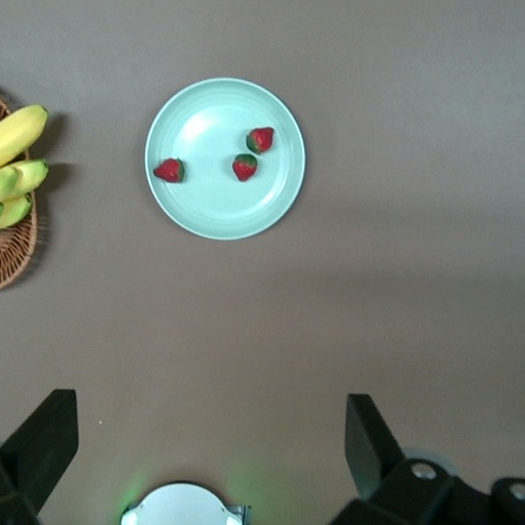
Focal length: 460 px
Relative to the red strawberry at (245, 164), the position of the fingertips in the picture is lower.
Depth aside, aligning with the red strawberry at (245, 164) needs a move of 1.6 cm to the right and 12.8 cm up.
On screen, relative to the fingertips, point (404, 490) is lower.
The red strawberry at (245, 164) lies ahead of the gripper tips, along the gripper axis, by 40.8 cm.
